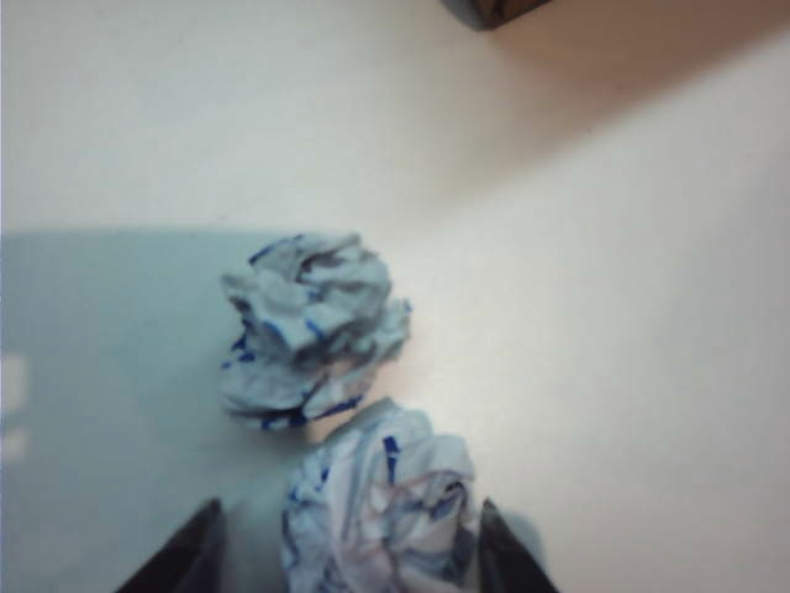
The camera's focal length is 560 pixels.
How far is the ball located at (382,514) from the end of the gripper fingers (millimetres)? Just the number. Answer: 7
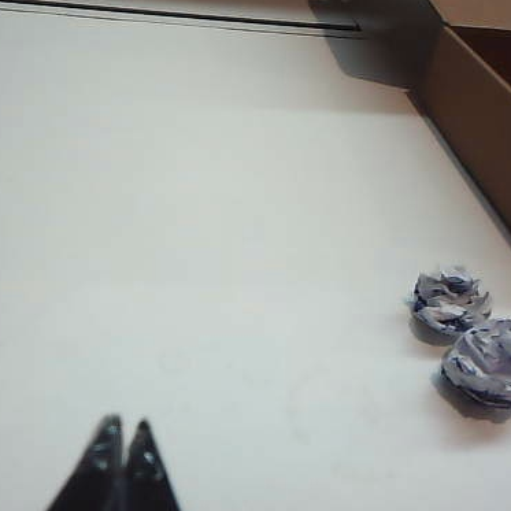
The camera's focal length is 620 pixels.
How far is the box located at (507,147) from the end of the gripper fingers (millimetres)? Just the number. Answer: 335
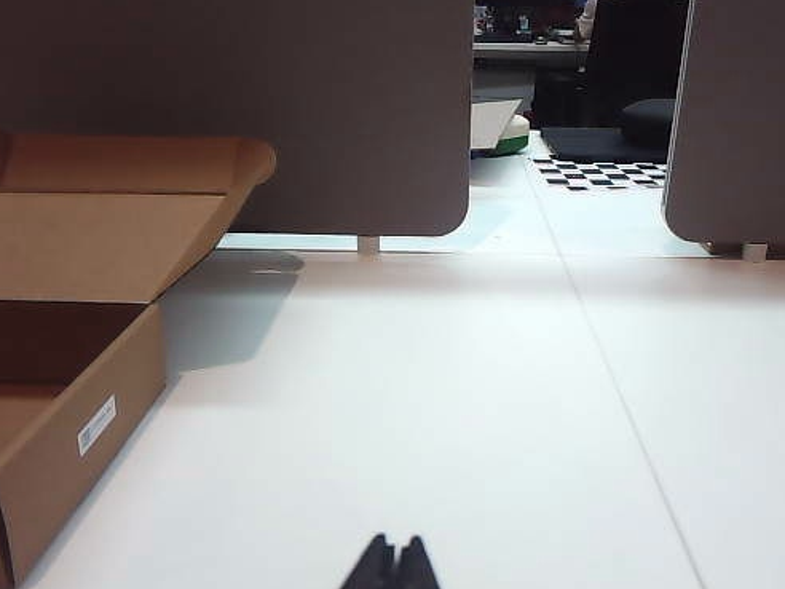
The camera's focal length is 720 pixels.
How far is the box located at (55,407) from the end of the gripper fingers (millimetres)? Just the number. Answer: 317
